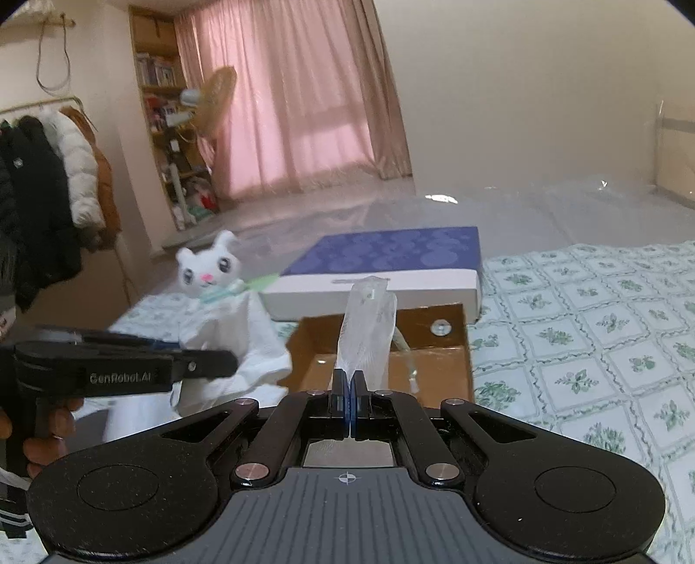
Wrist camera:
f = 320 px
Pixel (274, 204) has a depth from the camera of 184.8 cm.
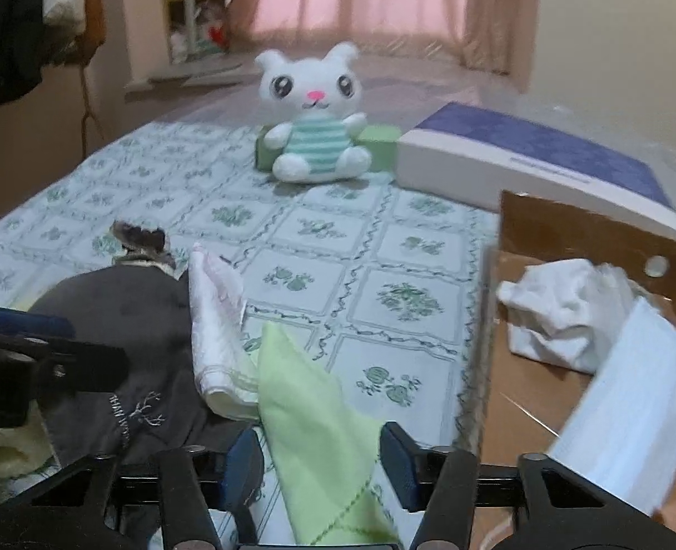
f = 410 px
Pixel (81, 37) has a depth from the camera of 84.2 cm.
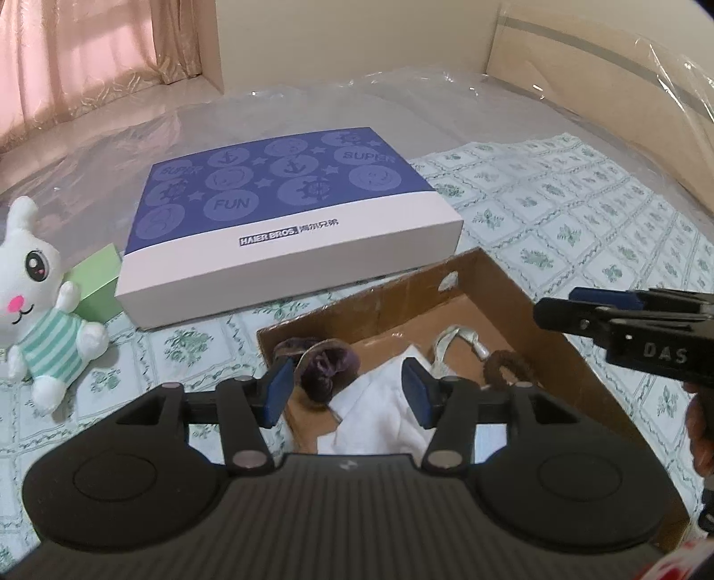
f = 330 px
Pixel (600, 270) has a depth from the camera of 36.2 cm.
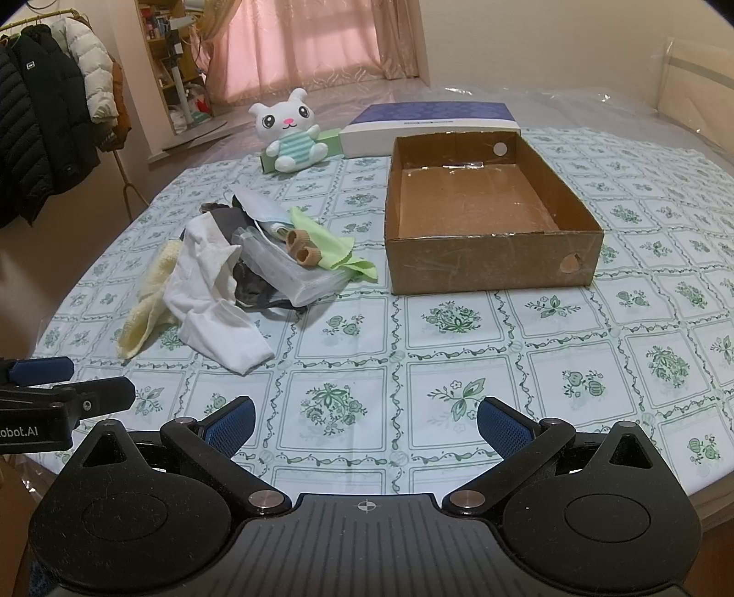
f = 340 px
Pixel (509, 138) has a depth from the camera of 49.9 cm.
